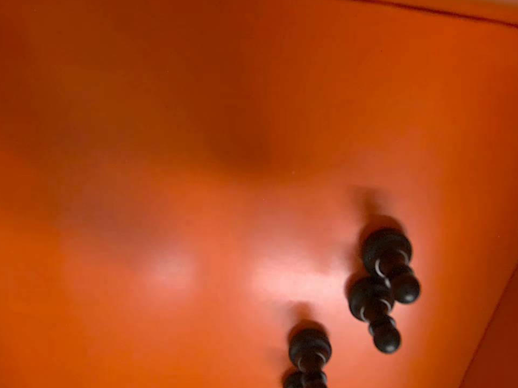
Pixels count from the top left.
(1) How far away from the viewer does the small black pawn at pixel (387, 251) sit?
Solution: Close to 10.9cm.
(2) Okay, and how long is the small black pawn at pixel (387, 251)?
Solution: It comes to about 2.2cm.
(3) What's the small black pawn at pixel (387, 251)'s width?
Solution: It measures about 1.2cm.
